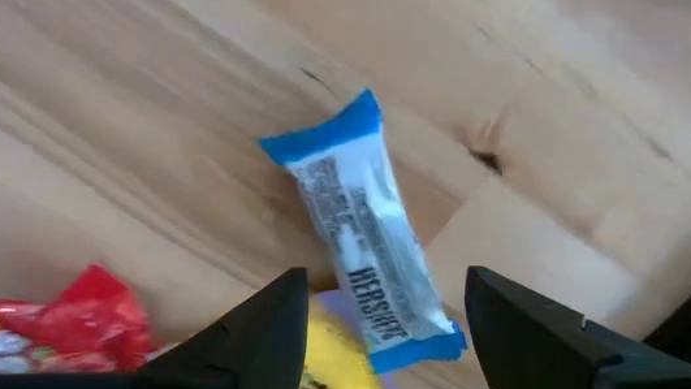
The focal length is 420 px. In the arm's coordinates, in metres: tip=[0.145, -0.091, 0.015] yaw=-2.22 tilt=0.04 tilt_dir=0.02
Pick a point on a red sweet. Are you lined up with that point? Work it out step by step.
Red sweet: pixel (52, 323)
Where the gripper would land: (391, 262)
Gap right in the image: about -0.101 m
Gap up in the image: about -0.020 m
Image right, in the arm's axes = (cos(yaw), sin(yaw)) = (cos(-2.22), sin(-2.22)) = (-0.605, -0.797)
Image up, in the arm's axes = (-sin(yaw), cos(yaw)) = (0.797, -0.605)
Move = gap right * image right + gap up * image up = -0.101 * (-0.605, -0.797) + (-0.020) * (0.797, -0.605) = (0.045, 0.093) m
Target = tip + move = (0.145, -0.091) + (0.045, 0.093) = (0.190, 0.002) m
Length of the move = sqrt(0.045^2 + 0.093^2) = 0.103 m
Lined up (within 0.02 m)? 0.103 >= 0.02, so no
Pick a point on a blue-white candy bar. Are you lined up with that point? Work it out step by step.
Blue-white candy bar: pixel (362, 232)
Where the gripper would land: (391, 262)
Gap right in the image: about -0.009 m
Gap up in the image: about 0.010 m
Image right, in the arm's axes = (cos(yaw), sin(yaw)) = (cos(-2.22), sin(-2.22)) = (-0.605, -0.797)
Image up, in the arm's axes = (-sin(yaw), cos(yaw)) = (0.797, -0.605)
Move = gap right * image right + gap up * image up = -0.009 * (-0.605, -0.797) + 0.010 * (0.797, -0.605) = (0.013, 0.001) m
Target = tip + move = (0.145, -0.091) + (0.013, 0.001) = (0.158, -0.090) m
Length of the move = sqrt(0.013^2 + 0.001^2) = 0.013 m
Lined up (within 0.02 m)? 0.013 < 0.02, so yes
